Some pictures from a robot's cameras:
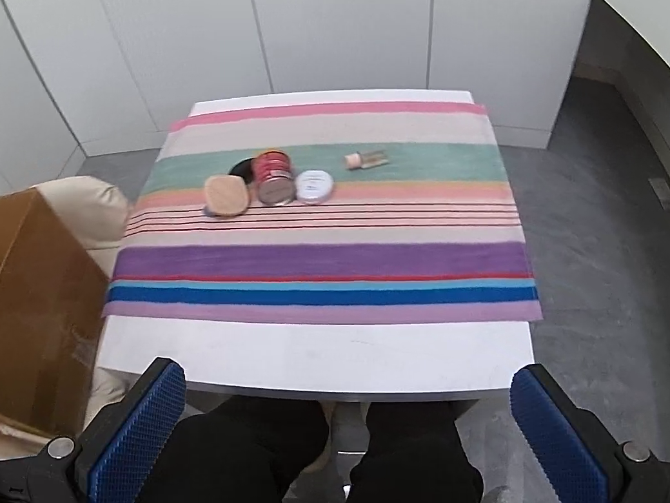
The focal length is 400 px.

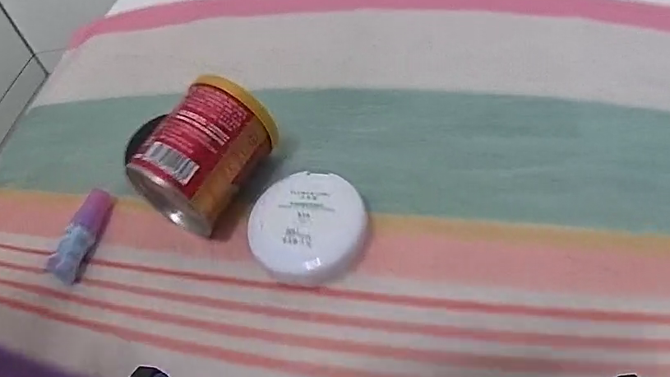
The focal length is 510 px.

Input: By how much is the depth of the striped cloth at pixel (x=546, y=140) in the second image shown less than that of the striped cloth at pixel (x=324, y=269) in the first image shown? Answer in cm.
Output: 23.9 centimetres
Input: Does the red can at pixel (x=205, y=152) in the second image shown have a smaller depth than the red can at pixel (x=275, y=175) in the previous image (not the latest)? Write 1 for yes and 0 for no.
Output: 1
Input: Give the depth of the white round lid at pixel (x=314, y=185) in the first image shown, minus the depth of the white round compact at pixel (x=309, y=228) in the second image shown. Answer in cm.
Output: 32.7 centimetres
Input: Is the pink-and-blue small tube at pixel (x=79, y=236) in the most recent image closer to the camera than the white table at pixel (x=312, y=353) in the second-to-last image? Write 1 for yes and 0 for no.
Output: 1
